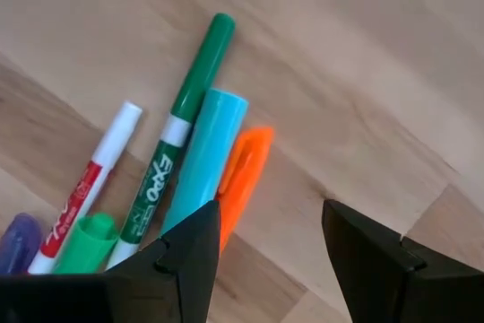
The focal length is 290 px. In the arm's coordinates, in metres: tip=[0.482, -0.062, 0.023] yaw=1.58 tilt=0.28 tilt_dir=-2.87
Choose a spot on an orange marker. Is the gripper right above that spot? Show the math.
Orange marker: at (241, 183)
Spot straight below the gripper: (273, 197)
Error right in the picture ≈ -0.014 m
Error up in the picture ≈ 0.008 m
Picture right, in the arm's axes = (cos(yaw), sin(yaw)) = (cos(1.58), sin(1.58)) = (-0.009, 1.000)
Picture up, in the arm's axes = (-sin(yaw), cos(yaw)) = (-1.000, -0.009)
Move = error right × picture right + error up × picture up = -0.014 × (-0.009, 1.000) + 0.008 × (-1.000, -0.009) = (-0.008, -0.014) m
New position = tip + move = (0.482, -0.062) + (-0.008, -0.014) = (0.474, -0.076) m
Length of the move = √((-0.008)² + (-0.014)²) = 0.016 m
Lined up (within 0.02 m)? 0.016 < 0.02, so yes
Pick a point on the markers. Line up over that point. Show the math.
Markers: at (210, 142)
Spot straight below the gripper: (273, 197)
Error right in the picture ≈ -0.027 m
Error up in the picture ≈ 0.025 m
Picture right, in the arm's axes = (cos(yaw), sin(yaw)) = (cos(1.58), sin(1.58)) = (-0.009, 1.000)
Picture up, in the arm's axes = (-sin(yaw), cos(yaw)) = (-1.000, -0.009)
Move = error right × picture right + error up × picture up = -0.027 × (-0.009, 1.000) + 0.025 × (-1.000, -0.009) = (-0.025, -0.027) m
New position = tip + move = (0.482, -0.062) + (-0.025, -0.027) = (0.457, -0.089) m
Length of the move = √((-0.025)² + (-0.027)²) = 0.037 m
Lined up already (within 0.02 m)? 0.037 ≥ 0.02, so no
